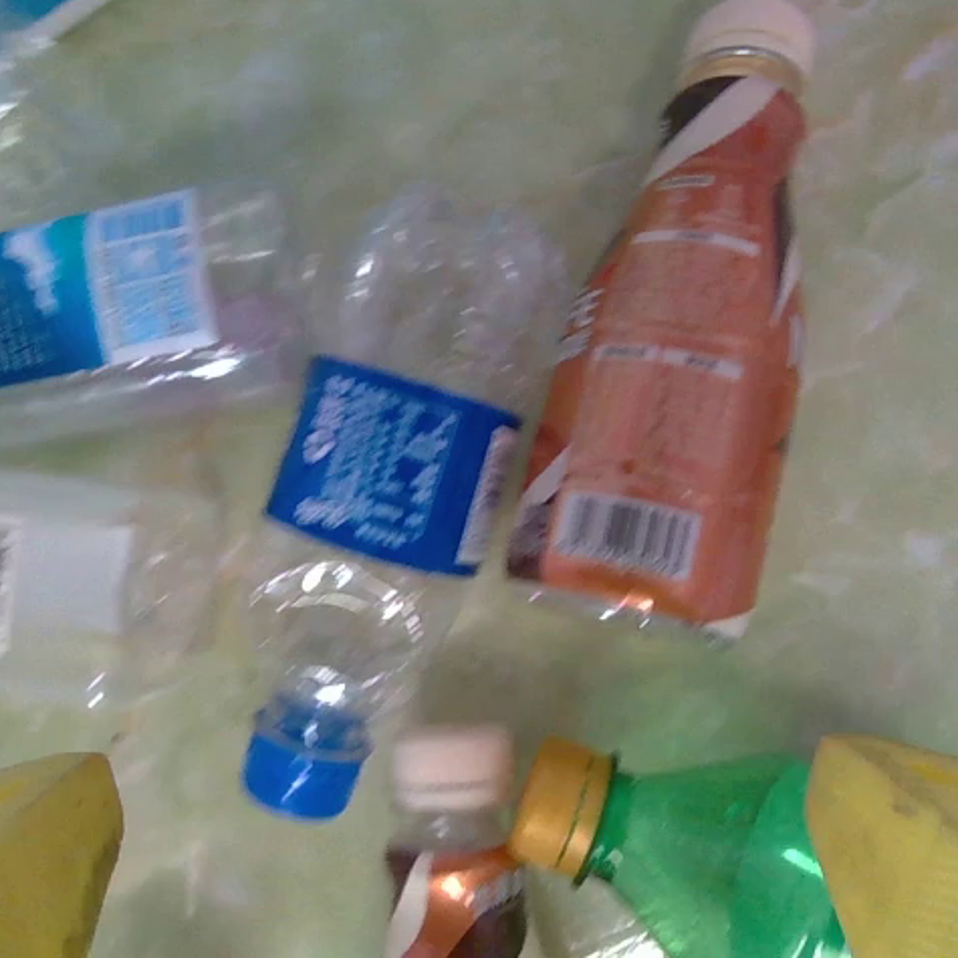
Judging by the image, which way, down or up, should the small white-capped bottle at (450, 769) go to reach the cream cap at (753, 29)?
up
Moving the dark blue label at (17, 313) toward the cream cap at (753, 29): is that a move to the left or to the right in this view?
right
in this photo, which way does the orange cap at (563, 807) have to slide to end up at the cream cap at (753, 29): right or left?
right
When the small white-capped bottle at (450, 769) is moved to the dark blue label at (17, 313), does it go right or left in the photo?
left
vertically in the picture, does the cream cap at (753, 29) go down or up to reach the dark blue label at (17, 313)?
down
Which vertical direction in the frame gets the orange cap at (563, 807) over to the dark blue label at (17, 313)?
up
